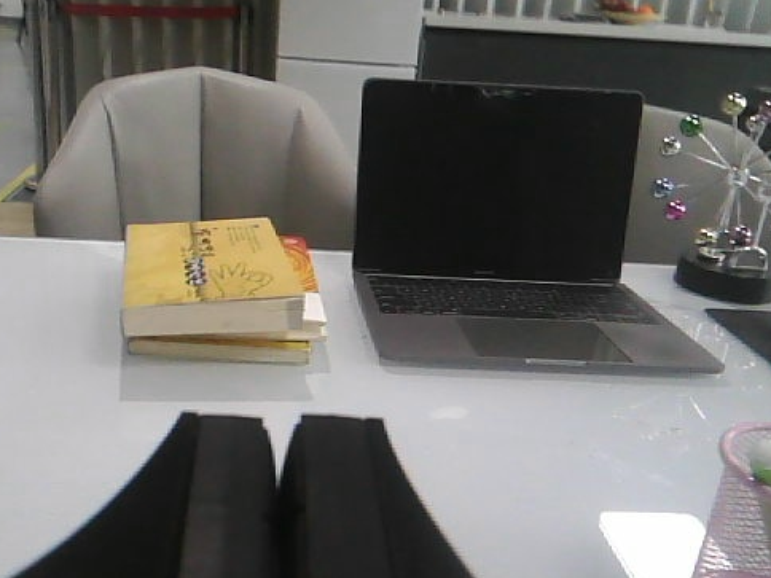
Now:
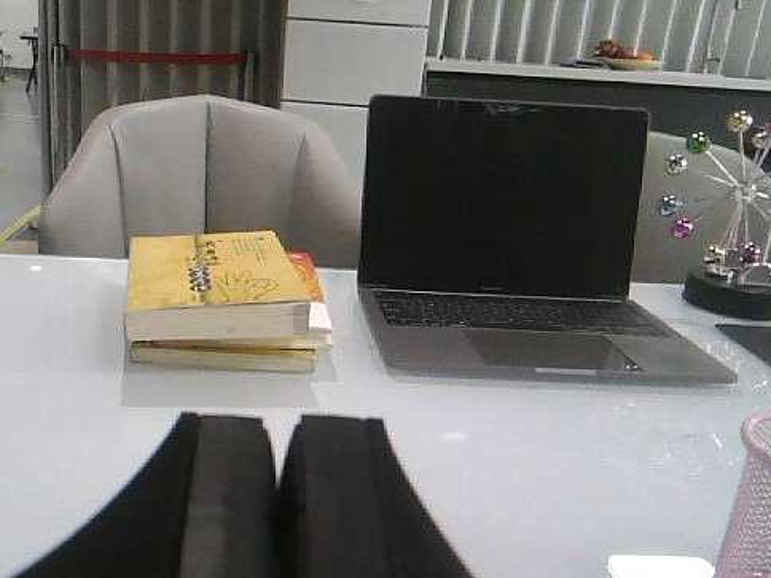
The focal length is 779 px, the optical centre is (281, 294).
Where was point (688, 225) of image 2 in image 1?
[681, 207]
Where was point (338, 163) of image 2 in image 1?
[333, 137]
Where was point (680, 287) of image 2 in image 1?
[672, 268]
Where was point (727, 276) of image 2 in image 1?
[718, 259]
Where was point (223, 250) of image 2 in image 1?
[219, 240]
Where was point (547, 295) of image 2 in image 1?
[539, 278]
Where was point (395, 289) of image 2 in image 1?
[390, 273]
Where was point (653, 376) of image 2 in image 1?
[641, 366]
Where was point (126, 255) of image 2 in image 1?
[122, 239]
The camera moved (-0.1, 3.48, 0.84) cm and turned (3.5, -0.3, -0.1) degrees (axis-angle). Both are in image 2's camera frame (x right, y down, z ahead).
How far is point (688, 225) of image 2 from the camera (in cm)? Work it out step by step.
Match in image 1: (681, 207)
Lens distortion: small
With the camera's turn undone = (681, 207) rotated by (-3.5, 0.3, 0.1) degrees = (684, 255)
Parallax in y = 255 - 225 = 30 px
Pixels from centre = 255 - 294 = -39 px
Depth = (focal length × move down - pixels from centre × move ahead) / parallax = (779 × 3.48 - (-39) × 0.84) / 30 = (2710.92 - (-32.76)) / 30 = 2743.68 / 30 = 91.5 cm
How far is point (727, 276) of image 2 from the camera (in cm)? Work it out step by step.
Match in image 1: (718, 259)
Lens distortion: small
With the camera's turn undone = (718, 259) rotated by (-3.5, 0.3, 0.1) degrees = (723, 307)
Parallax in y = 307 - 276 = 31 px
Pixels from centre = 307 - 294 = 13 px
Depth = (focal length × move down - pixels from centre × move ahead) / parallax = (779 × 3.48 - 13 × 0.84) / 31 = (2710.92 - 10.92) / 31 = 2700 / 31 = 87.1 cm
